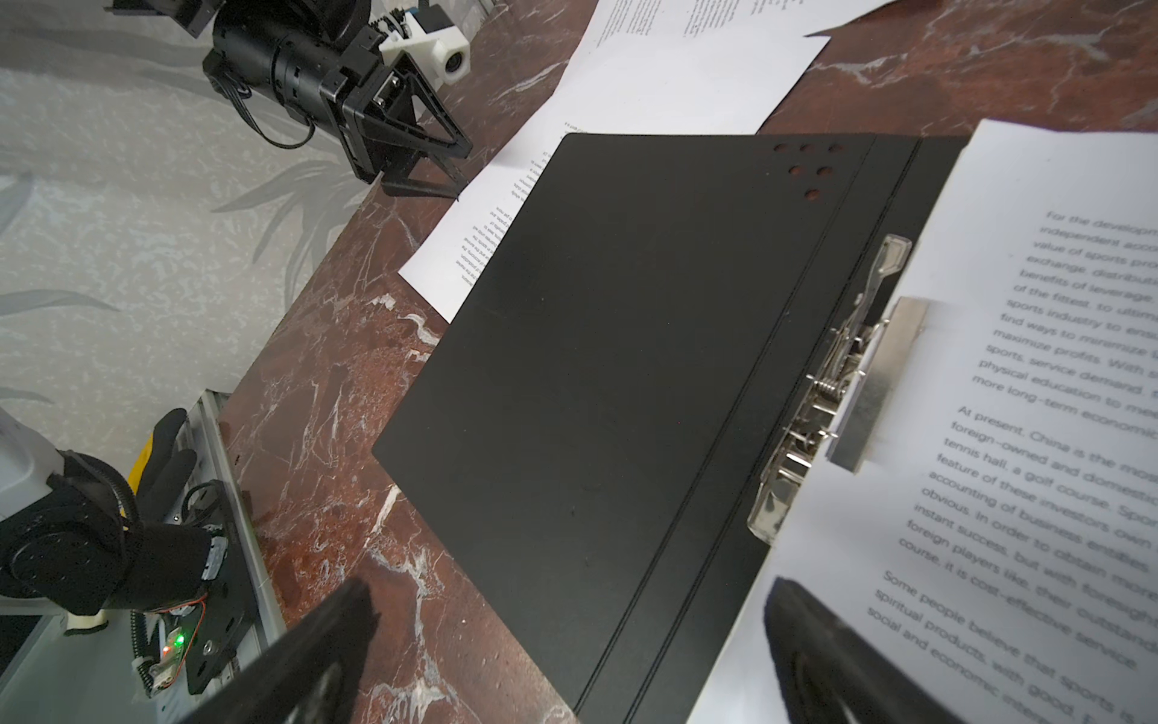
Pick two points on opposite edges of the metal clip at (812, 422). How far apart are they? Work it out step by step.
Real size ≈ 13.6 cm
Edges: (757, 536), (903, 237)
Size in pixels = √((903 − 757)² + (536 − 237)²) = 333 px
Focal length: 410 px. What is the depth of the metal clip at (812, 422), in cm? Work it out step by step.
Distance = focal length × real size / size in pixels = 410 × 13.6 / 333 = 16.7 cm
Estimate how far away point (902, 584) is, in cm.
14.1
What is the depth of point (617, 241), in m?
0.282
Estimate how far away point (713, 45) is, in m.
0.317
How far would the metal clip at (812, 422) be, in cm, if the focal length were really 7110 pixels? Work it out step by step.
Distance = focal length × real size / size in pixels = 7110 × 13.6 / 333 = 290.4 cm
